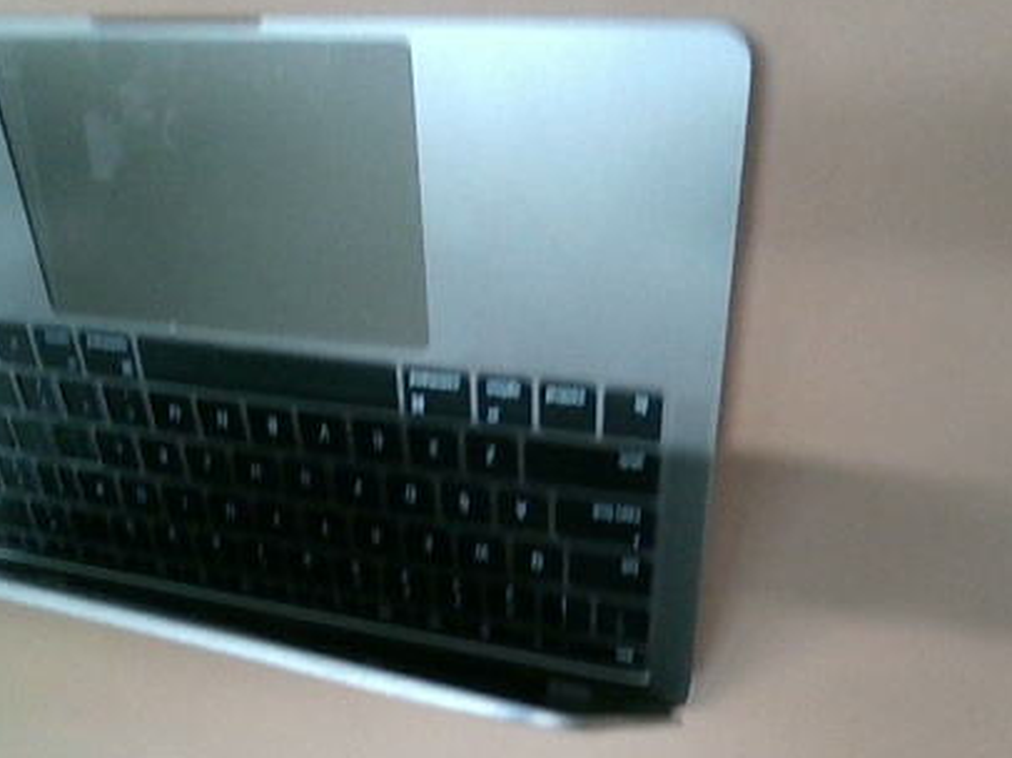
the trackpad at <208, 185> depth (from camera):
0.276 m
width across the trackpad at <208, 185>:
0.087 m
